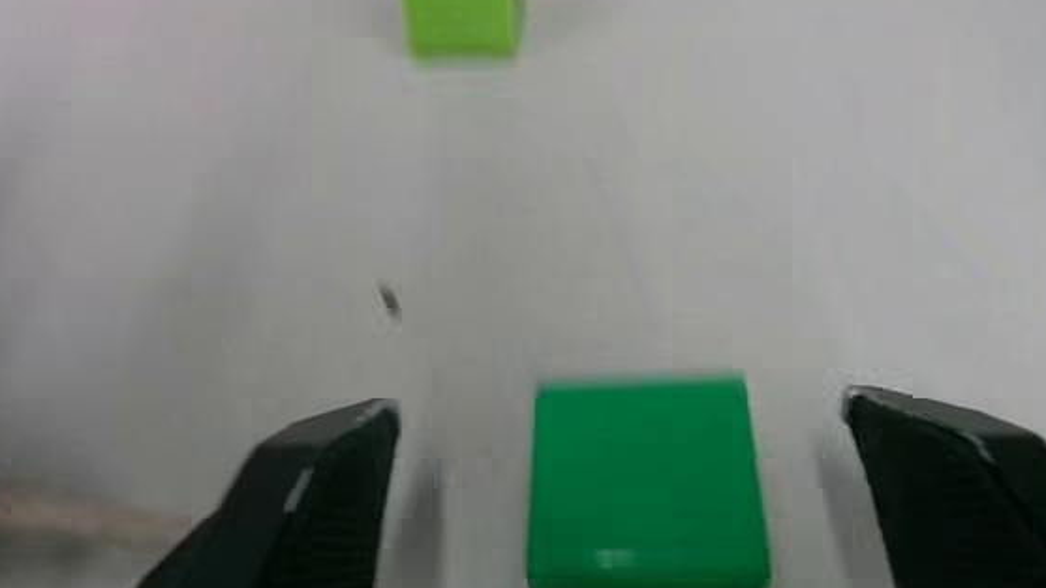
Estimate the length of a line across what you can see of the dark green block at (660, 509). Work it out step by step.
Physical span ≈ 2.9 cm
Edge pixels: (528, 509), (763, 509)
Span in the image = 763 − 528 = 235 px
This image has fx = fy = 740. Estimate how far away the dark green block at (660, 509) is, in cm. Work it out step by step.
Distance from the camera = focal length × physical span / span in the image = 740 × 2.9 / 235 = 9.1 cm
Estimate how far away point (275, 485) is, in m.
0.069
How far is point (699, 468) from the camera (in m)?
0.092
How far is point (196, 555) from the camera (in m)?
0.063
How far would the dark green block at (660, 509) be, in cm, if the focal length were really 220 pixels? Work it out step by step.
Distance from the camera = focal length × physical span / span in the image = 220 × 2.9 / 235 = 2.7 cm
